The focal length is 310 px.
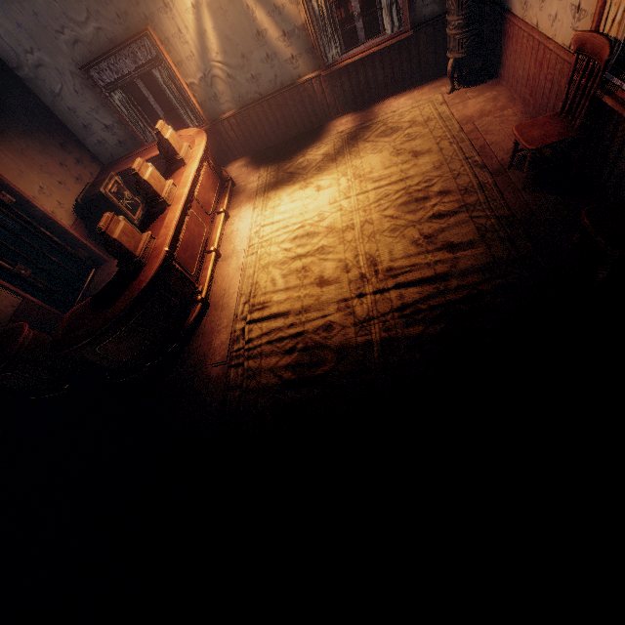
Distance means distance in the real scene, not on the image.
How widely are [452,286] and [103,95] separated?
710 centimetres

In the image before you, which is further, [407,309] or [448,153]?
[448,153]

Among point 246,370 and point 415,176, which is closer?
point 246,370

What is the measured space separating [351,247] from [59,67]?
20.7ft

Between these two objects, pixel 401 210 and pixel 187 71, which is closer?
pixel 401 210

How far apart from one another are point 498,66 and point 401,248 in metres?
3.76

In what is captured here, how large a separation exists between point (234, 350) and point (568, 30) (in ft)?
16.5

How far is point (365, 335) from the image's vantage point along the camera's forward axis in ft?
10.8

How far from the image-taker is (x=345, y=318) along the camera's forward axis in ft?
11.5

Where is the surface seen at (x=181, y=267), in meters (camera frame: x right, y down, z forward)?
(-1.80, -0.62, 4.29)

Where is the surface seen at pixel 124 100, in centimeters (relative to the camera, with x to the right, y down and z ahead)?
(-359, -406, 597)

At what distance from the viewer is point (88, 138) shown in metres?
6.57

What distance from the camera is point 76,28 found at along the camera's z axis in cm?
516

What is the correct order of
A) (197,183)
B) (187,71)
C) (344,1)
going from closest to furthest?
(197,183), (187,71), (344,1)

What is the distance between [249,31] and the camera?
17.1 ft

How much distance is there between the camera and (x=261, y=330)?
3.87 metres

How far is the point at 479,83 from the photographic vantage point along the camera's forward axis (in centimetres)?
514

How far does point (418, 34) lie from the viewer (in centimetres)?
525

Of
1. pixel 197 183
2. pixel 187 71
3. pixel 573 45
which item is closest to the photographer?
pixel 573 45

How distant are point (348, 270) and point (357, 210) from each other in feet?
3.58

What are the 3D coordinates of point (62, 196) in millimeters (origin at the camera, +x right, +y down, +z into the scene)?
(-4759, -2207, 5961)

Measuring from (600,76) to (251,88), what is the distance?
208 inches

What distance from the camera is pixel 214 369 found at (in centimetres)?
386
